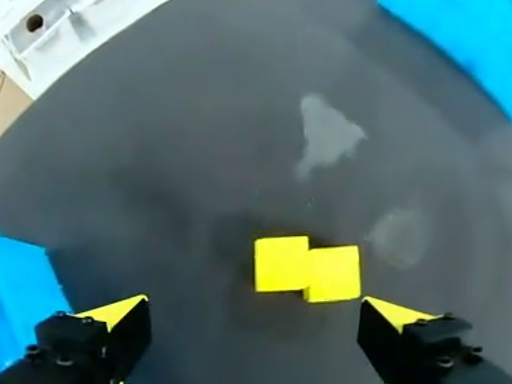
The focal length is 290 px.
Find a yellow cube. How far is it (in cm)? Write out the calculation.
Position in the image: (282, 257)
Opposite edges: (281, 238), (281, 290)
Apparent size = 290 − 238 = 52 px
Physical size ≈ 3.1 cm
Distance = focal length × physical size ÷ apparent size = 290 × 3.1 ÷ 52 = 17.3 cm
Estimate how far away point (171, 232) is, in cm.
20.2
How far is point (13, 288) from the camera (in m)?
0.13
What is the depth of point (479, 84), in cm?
22.9
